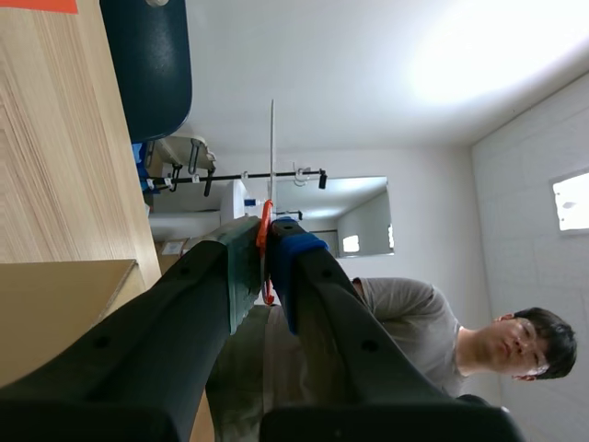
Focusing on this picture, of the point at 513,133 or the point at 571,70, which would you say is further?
the point at 513,133

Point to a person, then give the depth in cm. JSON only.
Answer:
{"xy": [405, 322], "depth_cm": 92.7}

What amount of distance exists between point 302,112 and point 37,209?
174.7cm

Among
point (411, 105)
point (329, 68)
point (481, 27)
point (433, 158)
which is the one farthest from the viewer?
point (433, 158)

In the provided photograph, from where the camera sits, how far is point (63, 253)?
318 millimetres

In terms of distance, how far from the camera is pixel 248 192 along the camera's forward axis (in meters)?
2.498

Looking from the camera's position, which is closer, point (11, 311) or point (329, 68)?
point (11, 311)

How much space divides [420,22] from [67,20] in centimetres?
125.4

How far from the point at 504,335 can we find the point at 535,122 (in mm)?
1549

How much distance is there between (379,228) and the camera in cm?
263.6

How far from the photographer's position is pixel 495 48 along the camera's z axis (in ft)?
4.754

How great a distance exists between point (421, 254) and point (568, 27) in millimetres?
1501

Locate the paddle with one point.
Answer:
(271, 157)

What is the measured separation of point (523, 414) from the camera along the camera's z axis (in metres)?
2.167

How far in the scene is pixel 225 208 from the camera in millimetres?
2214

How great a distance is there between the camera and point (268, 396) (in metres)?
1.006

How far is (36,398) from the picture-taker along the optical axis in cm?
5.1

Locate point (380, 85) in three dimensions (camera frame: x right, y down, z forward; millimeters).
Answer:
(378, -629, 1689)

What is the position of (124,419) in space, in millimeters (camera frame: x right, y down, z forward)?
(-21, 24, 43)
